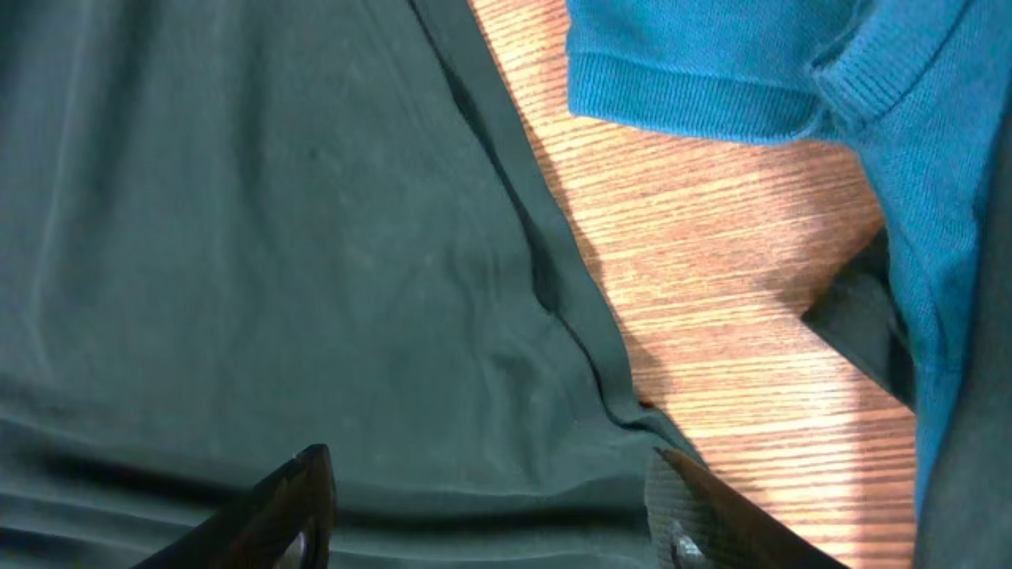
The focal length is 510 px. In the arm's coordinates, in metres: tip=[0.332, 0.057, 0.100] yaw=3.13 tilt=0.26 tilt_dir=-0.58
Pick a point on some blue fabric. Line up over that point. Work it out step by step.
Blue fabric: pixel (876, 76)
Spot straight below the gripper: (564, 292)
Offset right in the image ≈ 0.075 m
Offset up in the image ≈ 0.073 m
Image right, in the arm's axes = (cos(yaw), sin(yaw)) = (cos(3.13), sin(3.13)) = (-1.000, 0.012)
Image up, in the arm's axes = (-sin(yaw), cos(yaw)) = (-0.012, -1.000)
Move = offset right × image right + offset up × image up = 0.075 × (-1.000, 0.012) + 0.073 × (-0.012, -1.000) = (-0.076, -0.072) m
Goal = tip + move = (0.332, 0.057) + (-0.076, -0.072) = (0.256, -0.015) m
Distance to move = √((-0.076)² + (-0.072)²) = 0.105 m
Lined up before the move (within 0.02 m)? 0.105 ≥ 0.02, so no
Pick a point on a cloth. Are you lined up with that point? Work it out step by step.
Cloth: pixel (296, 278)
Spot straight below the gripper: (564, 292)
Offset right in the image ≈ -0.119 m
Offset up in the image ≈ -0.003 m
Image right, in the arm's axes = (cos(yaw), sin(yaw)) = (cos(3.13), sin(3.13)) = (-1.000, 0.012)
Image up, in the arm's axes = (-sin(yaw), cos(yaw)) = (-0.012, -1.000)
Move = offset right × image right + offset up × image up = -0.119 × (-1.000, 0.012) + (-0.003) × (-0.012, -1.000) = (0.119, 0.002) m
Goal = tip + move = (0.332, 0.057) + (0.119, 0.002) = (0.451, 0.059) m
Distance to move = √(0.119² + 0.002²) = 0.119 m
Lined up (within 0.02 m)? 0.119 ≥ 0.02, so no
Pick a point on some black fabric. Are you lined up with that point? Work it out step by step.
Black fabric: pixel (965, 531)
Spot straight below the gripper: (564, 292)
Offset right in the image ≈ 0.138 m
Offset up in the image ≈ -0.066 m
Image right, in the arm's axes = (cos(yaw), sin(yaw)) = (cos(3.13), sin(3.13)) = (-1.000, 0.012)
Image up, in the arm's axes = (-sin(yaw), cos(yaw)) = (-0.012, -1.000)
Move = offset right × image right + offset up × image up = 0.138 × (-1.000, 0.012) + (-0.066) × (-0.012, -1.000) = (-0.137, 0.068) m
Goal = tip + move = (0.332, 0.057) + (-0.137, 0.068) = (0.195, 0.125) m
Distance to move = √((-0.137)² + 0.068²) = 0.153 m
Lined up (within 0.02 m)? 0.153 ≥ 0.02, so no
